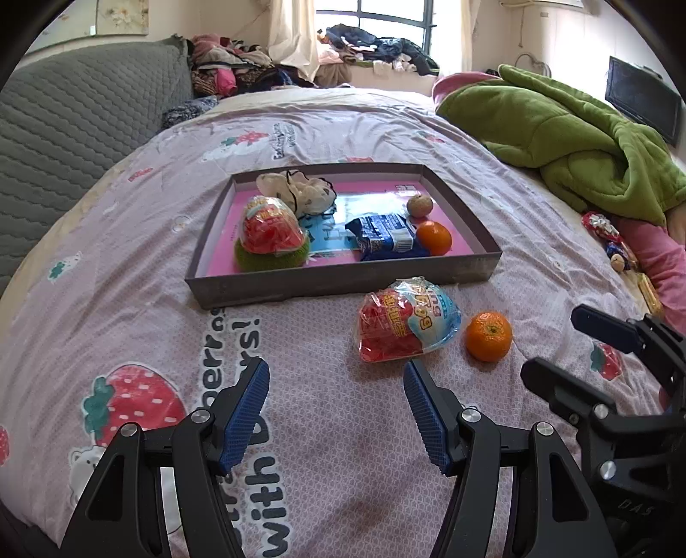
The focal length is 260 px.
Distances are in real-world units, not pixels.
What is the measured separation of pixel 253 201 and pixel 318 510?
251 millimetres

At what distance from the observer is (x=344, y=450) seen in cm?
14.8

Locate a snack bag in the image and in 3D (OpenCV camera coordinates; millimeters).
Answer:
(406, 320), at (41, 16, 158)

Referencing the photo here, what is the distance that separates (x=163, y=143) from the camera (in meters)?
0.577

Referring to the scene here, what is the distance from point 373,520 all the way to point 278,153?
55.8cm

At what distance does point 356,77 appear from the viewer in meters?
2.054

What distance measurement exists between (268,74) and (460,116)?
1520mm

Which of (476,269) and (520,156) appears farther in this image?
(520,156)

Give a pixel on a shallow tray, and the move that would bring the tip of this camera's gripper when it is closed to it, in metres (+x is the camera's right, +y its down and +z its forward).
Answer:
(344, 281), offset (0.005, -0.045, 0.094)

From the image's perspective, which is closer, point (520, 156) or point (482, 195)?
point (482, 195)

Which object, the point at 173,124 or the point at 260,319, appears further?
the point at 173,124

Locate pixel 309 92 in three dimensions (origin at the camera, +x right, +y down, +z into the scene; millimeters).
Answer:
(-162, -1107, 1140)

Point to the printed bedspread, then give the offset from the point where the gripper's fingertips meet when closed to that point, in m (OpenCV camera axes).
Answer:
(129, 266), offset (-0.258, -0.069, 0.120)

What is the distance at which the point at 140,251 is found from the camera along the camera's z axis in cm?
26.6

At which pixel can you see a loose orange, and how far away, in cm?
[488, 336], 17.6 cm

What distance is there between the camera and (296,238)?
0.224 metres

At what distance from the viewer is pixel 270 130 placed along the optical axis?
56.1cm

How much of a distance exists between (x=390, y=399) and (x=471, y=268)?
0.152 metres

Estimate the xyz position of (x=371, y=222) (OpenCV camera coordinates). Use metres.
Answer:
(0.033, -0.073, 0.261)

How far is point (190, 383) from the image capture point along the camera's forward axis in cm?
17.0

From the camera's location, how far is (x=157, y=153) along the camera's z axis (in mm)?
518
